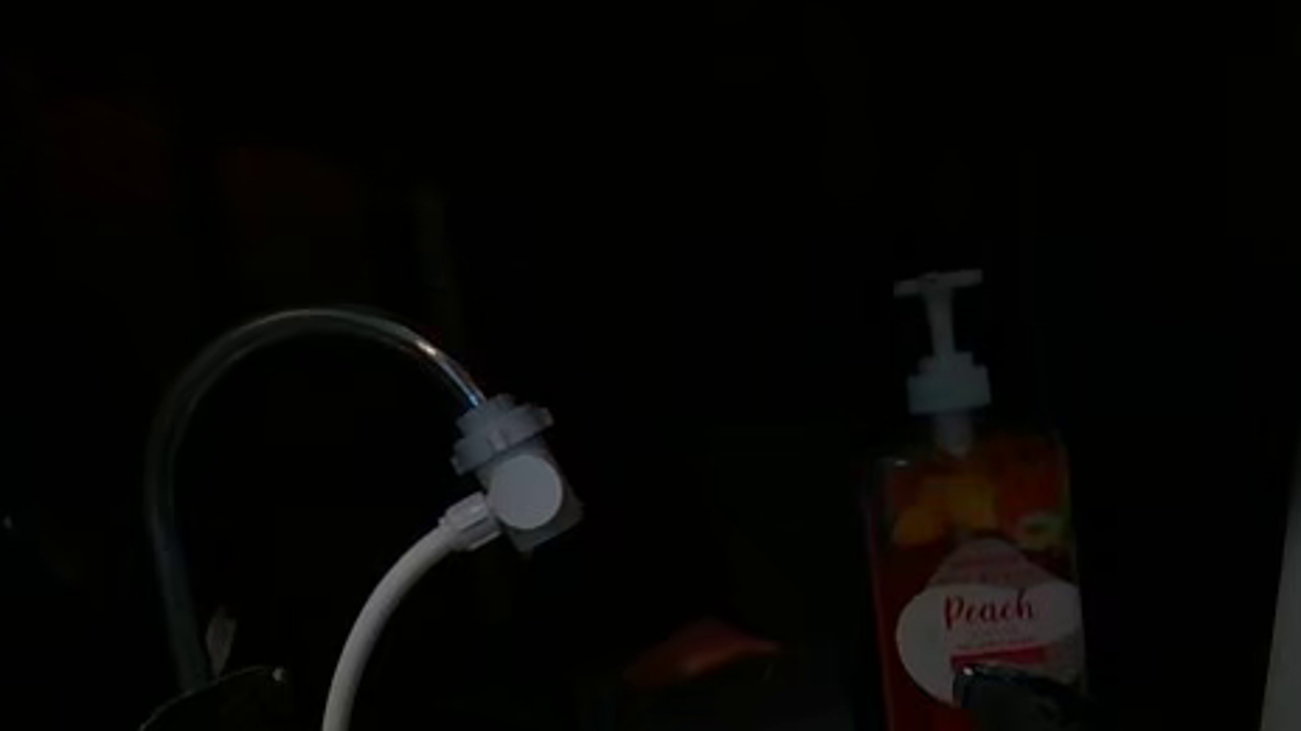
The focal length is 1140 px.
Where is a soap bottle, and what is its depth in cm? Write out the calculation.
Position in the image: (973, 566)
Edges: (876, 586), (1072, 567)
Span in the image = sqrt((1072 - 876)**2 + (586 - 567)**2) = 197 px
True span ~ 7.8 cm
Depth = focal length * true span / span in the image = 1140 * 7.8 / 197 = 45.1 cm
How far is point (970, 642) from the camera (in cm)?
47.7
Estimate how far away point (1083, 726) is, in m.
0.087
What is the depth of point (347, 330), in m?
0.444
